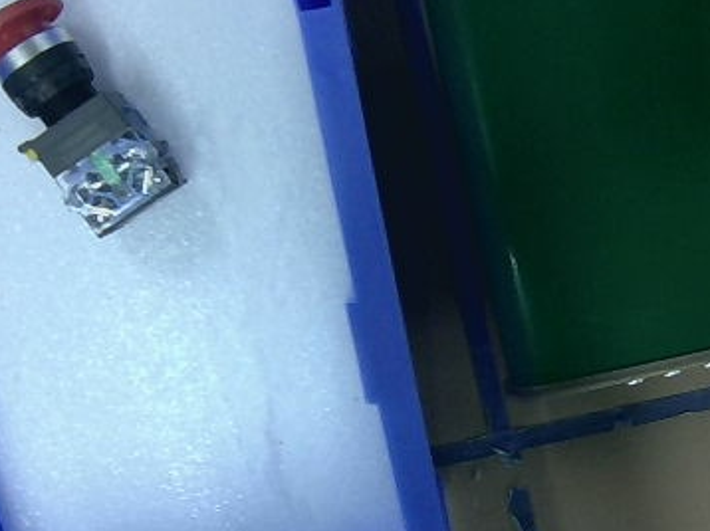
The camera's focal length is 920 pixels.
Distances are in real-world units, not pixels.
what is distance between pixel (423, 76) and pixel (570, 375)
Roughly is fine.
~137 millimeters

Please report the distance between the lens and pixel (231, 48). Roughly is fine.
~346 millimeters

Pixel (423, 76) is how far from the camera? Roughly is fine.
~374 millimeters

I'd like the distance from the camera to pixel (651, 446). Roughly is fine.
~393 millimeters

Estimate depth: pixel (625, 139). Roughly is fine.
~306 millimeters

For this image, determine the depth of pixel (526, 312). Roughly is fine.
~314 millimeters

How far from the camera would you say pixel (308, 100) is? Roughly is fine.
~347 millimeters

